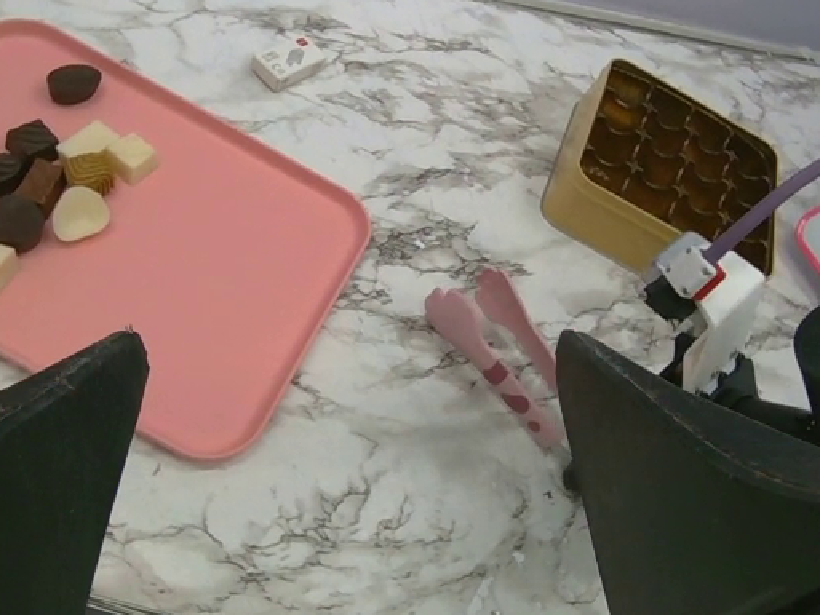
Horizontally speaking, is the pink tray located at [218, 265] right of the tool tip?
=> nope
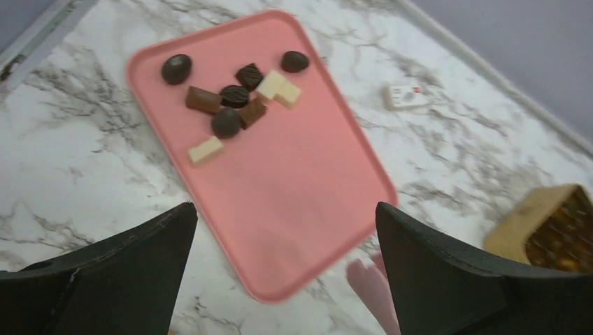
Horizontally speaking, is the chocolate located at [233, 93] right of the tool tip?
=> nope
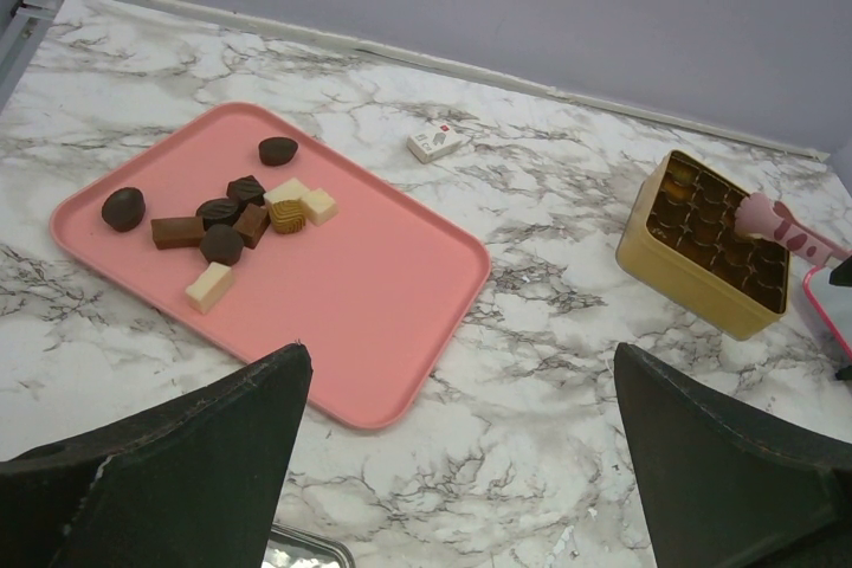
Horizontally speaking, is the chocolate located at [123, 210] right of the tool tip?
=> nope
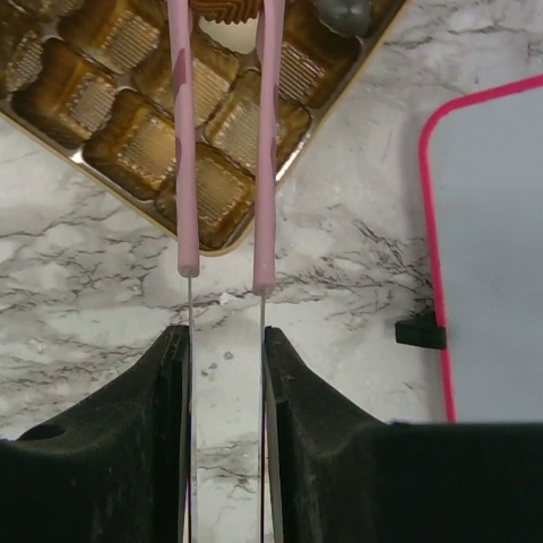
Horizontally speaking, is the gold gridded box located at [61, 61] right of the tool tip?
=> nope
